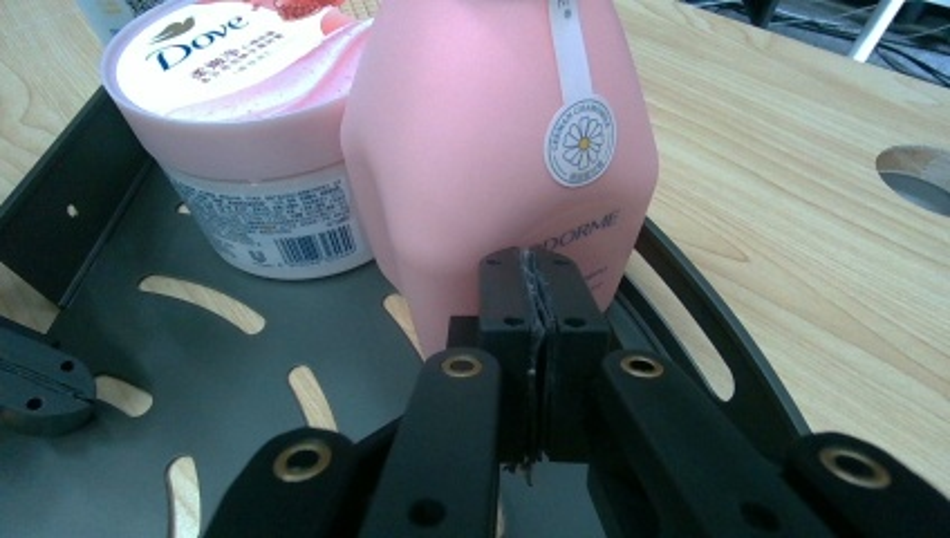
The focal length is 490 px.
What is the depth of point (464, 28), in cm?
9.6
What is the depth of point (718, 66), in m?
0.278
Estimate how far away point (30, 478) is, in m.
0.138
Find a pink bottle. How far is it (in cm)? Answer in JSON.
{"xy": [500, 151], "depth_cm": 10.3}
